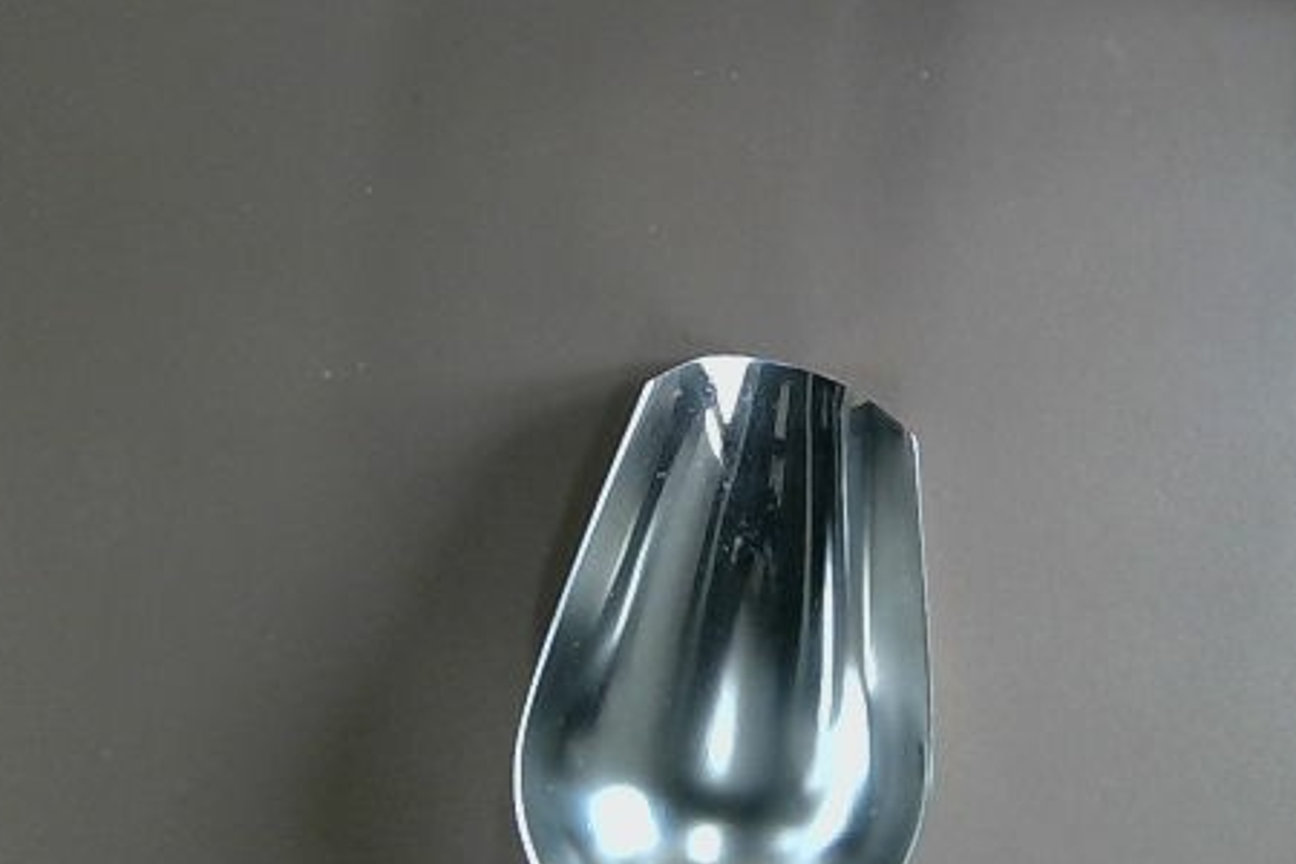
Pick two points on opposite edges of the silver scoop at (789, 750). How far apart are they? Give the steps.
Actual size ≈ 10.2 cm
Opposite edges: (531, 690), (929, 783)
Size in the image = √((929 - 531)² + (783 - 690)²) = 409 px
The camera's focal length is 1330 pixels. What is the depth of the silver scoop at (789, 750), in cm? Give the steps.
Distance from the camera = focal length · actual size / size in the image = 1330 · 10.2 / 409 = 33.2 cm
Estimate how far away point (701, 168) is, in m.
0.34
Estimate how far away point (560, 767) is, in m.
0.32
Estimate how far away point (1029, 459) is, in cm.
35.9
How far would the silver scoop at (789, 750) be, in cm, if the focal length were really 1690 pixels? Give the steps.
Distance from the camera = focal length · actual size / size in the image = 1690 · 10.2 / 409 = 42.1 cm
